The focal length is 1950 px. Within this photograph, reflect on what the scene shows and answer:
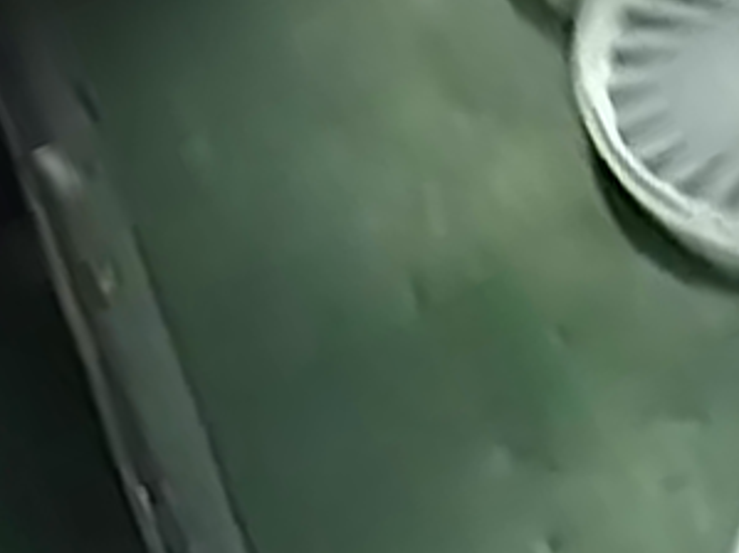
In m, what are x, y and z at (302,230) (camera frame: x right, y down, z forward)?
(-0.011, -0.008, 0.337)

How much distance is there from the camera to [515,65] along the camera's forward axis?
354mm

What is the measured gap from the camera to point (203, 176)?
1.149 feet

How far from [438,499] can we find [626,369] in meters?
0.038

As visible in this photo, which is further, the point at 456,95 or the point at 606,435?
the point at 456,95

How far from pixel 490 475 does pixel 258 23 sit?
10.2 centimetres

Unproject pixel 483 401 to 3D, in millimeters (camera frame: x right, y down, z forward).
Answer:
(18, 20, 319)

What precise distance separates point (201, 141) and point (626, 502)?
102 millimetres

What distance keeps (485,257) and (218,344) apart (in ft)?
0.153

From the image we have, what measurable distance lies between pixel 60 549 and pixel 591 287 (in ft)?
2.735

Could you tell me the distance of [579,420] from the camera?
1.040 feet

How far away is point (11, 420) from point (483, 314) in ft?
2.830

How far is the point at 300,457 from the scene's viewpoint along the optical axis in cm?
32.1

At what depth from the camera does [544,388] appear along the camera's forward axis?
0.319m

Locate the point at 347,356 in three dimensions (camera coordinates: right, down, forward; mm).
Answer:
(-4, 13, 325)

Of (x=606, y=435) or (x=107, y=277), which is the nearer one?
(x=606, y=435)

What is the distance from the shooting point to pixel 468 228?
0.332m

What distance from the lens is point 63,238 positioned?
35.9 cm

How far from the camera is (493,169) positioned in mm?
340

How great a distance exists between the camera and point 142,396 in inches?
13.30
